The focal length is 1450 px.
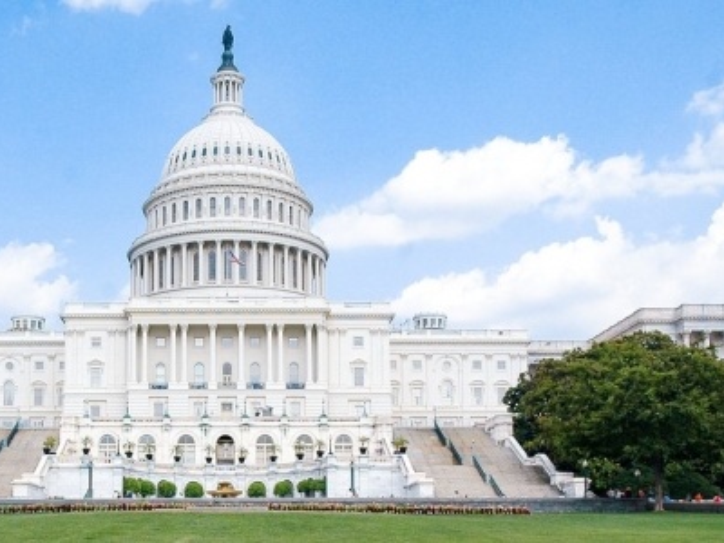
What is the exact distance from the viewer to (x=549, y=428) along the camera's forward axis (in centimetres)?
7687

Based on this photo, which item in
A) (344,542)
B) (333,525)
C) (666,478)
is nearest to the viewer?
(344,542)

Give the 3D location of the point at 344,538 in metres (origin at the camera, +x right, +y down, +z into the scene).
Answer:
(-0.46, 7.08, 38.51)

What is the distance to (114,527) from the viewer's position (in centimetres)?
4159

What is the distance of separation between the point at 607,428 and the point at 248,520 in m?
23.6

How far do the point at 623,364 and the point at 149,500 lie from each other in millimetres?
22818

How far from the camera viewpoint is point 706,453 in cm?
6624

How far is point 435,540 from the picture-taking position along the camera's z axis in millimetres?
37422

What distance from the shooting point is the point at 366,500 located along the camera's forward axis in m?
63.5

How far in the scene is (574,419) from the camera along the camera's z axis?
69168mm

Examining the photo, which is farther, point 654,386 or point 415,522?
point 654,386

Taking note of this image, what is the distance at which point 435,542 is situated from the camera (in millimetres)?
36727

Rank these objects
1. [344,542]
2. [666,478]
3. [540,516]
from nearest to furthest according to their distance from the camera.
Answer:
[344,542] < [540,516] < [666,478]

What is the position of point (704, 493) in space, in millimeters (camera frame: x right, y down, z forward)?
(16053, 10432, 70020)

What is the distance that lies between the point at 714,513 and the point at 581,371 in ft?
50.4

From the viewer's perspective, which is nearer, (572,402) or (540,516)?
(540,516)

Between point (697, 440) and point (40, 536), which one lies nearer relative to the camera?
point (40, 536)

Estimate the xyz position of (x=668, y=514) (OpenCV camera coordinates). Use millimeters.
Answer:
(11920, 9510, 57998)

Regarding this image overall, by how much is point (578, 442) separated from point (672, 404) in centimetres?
707

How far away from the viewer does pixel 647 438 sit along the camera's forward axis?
211ft

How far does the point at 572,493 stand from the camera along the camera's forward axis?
3004 inches

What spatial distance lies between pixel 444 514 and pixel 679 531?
14070 mm

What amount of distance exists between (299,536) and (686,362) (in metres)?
32.2
